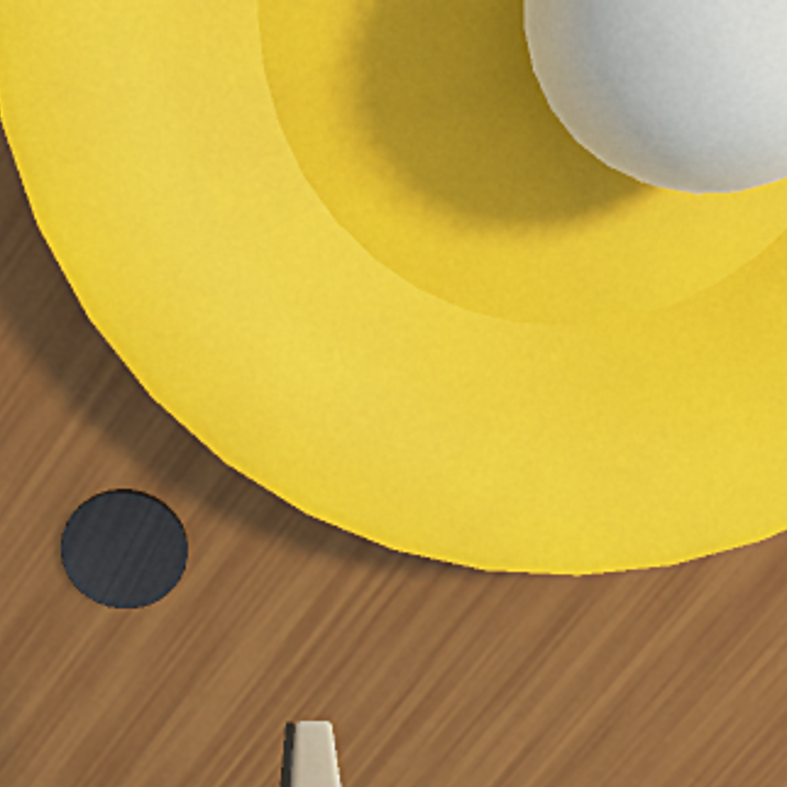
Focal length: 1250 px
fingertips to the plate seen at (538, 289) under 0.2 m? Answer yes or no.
Yes

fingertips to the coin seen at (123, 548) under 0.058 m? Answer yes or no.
No

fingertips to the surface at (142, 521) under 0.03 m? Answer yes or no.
No

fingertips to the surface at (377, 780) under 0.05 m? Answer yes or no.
No

